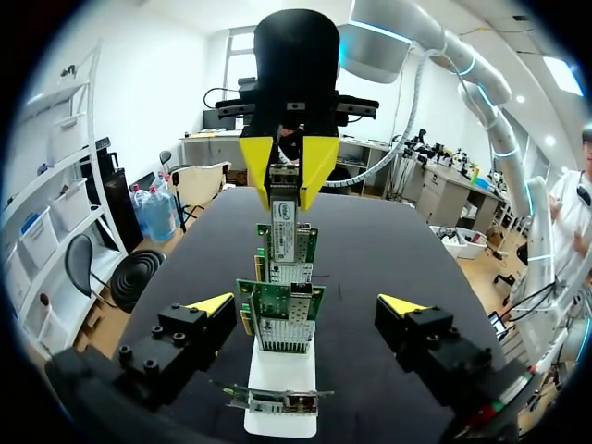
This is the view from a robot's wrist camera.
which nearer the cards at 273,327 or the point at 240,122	the cards at 273,327
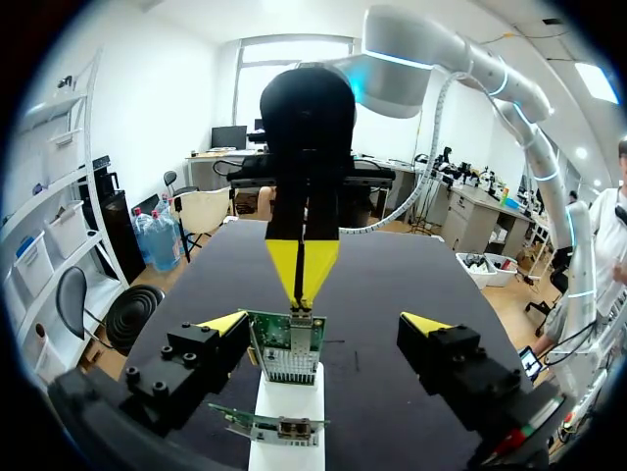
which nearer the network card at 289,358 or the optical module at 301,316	the optical module
